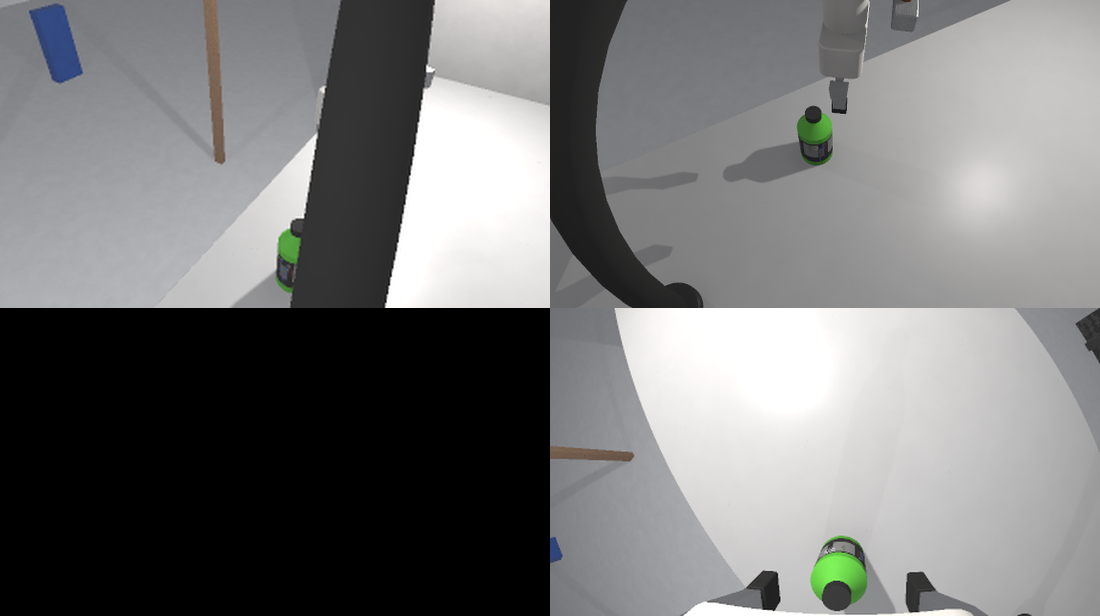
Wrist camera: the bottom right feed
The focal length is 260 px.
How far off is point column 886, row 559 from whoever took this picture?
36.3 centimeters.

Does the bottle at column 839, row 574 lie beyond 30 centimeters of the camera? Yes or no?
No.

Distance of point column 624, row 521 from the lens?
133.8 centimeters.

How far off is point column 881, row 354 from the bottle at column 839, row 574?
32.0 centimeters.

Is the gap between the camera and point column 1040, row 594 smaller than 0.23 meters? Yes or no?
No.

